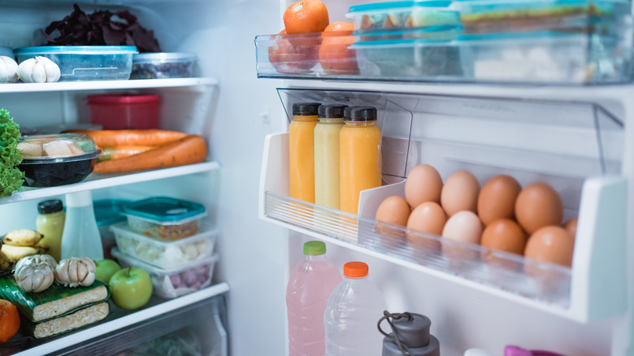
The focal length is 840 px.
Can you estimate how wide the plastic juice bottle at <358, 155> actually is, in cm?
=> It's about 4.5 cm across.
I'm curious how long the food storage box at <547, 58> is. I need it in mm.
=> I make the food storage box at <547, 58> about 154 mm.
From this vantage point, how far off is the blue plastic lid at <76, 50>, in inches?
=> I'd estimate 44.8 in.
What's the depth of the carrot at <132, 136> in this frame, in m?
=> The camera is 1.244 m from the carrot at <132, 136>.
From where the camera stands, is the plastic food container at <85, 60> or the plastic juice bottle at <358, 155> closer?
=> The plastic juice bottle is the nearer one.
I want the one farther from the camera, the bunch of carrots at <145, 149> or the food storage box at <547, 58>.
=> The bunch of carrots, by depth.
